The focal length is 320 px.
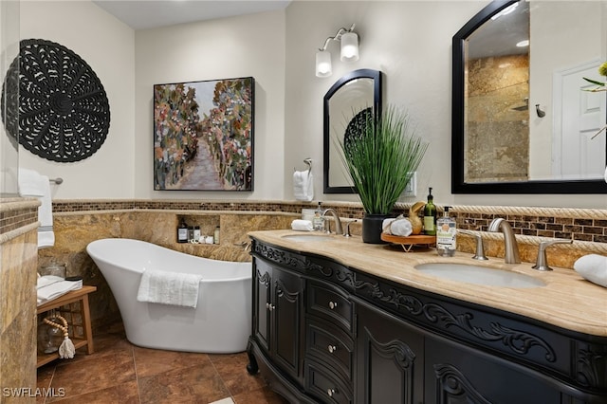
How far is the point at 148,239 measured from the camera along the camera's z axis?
10.0 ft

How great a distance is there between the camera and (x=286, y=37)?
2.70 meters

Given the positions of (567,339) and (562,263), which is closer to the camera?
(567,339)

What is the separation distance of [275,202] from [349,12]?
1512 mm

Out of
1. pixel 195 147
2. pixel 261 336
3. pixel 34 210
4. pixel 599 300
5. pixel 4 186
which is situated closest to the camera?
pixel 599 300

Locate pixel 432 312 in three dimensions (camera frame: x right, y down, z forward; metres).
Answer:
(0.35, 0.30, 0.86)

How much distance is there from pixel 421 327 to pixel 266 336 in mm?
1153

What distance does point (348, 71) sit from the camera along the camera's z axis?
2166 mm

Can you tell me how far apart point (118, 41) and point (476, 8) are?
2.98 meters

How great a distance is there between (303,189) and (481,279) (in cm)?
142

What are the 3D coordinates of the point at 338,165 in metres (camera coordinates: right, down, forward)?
(0.24, -0.25, 2.22)

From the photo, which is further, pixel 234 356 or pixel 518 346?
pixel 234 356

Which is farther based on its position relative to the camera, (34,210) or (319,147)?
(319,147)

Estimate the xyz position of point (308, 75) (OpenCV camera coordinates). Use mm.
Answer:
(41, -996, 2504)

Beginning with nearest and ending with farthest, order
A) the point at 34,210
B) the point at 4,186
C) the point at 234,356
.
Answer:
1. the point at 4,186
2. the point at 34,210
3. the point at 234,356

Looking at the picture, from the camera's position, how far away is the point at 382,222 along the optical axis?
1629 millimetres

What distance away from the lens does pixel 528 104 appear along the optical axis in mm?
1247

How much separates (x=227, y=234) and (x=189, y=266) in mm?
454

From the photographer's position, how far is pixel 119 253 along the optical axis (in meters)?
2.77

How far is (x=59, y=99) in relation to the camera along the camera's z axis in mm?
2494

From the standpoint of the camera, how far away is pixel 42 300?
6.42ft

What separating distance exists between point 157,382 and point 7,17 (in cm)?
194

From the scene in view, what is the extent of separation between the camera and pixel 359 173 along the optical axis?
170 centimetres
